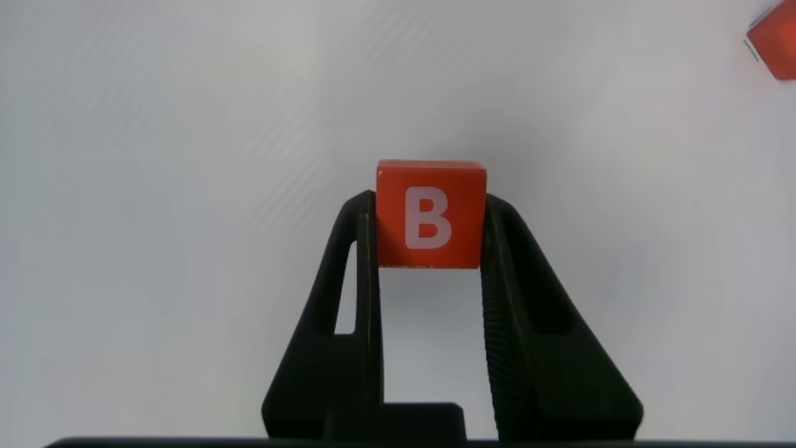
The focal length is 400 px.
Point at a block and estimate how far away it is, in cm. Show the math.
Position in the image: (429, 191)
Endpoints: (377, 214), (483, 214)
Apparent size = 483 - 377 = 106 px
Physical size: about 2.9 cm
Distance = focal length * physical size / apparent size = 400 * 2.9 / 106 = 10.9 cm
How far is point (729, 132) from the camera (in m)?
0.197
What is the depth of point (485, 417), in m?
0.242
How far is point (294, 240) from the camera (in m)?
0.205
